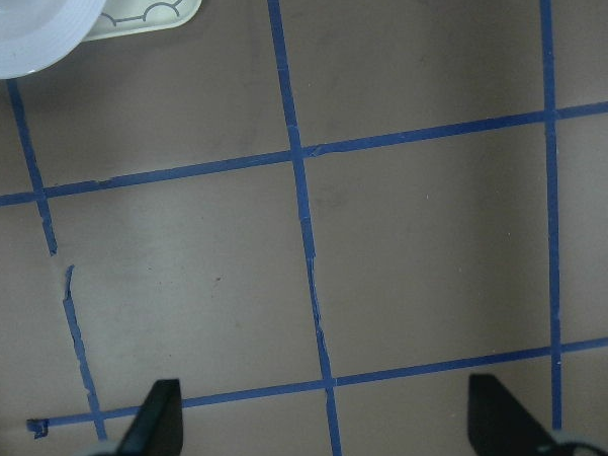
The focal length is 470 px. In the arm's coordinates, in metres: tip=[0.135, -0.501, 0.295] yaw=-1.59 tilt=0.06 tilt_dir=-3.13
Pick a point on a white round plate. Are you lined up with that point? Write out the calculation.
White round plate: at (22, 19)
Going straight down, the gripper lands at: (299, 231)
Gap right in the image ≈ -0.241 m
Gap up in the image ≈ 0.195 m
Image right, in the arm's axes = (cos(yaw), sin(yaw)) = (cos(-1.59), sin(-1.59)) = (-0.019, -1.000)
Image up, in the arm's axes = (-sin(yaw), cos(yaw)) = (1.000, -0.019)
Move = gap right × image right + gap up × image up = -0.241 × (-0.019, -1.000) + 0.195 × (1.000, -0.019) = (0.200, 0.237) m
Goal = tip + move = (0.135, -0.501) + (0.200, 0.237) = (0.335, -0.264) m
Distance to move = √(0.200² + 0.237²) = 0.310 m
Lined up (within 0.02 m)? 0.310 ≥ 0.02, so no
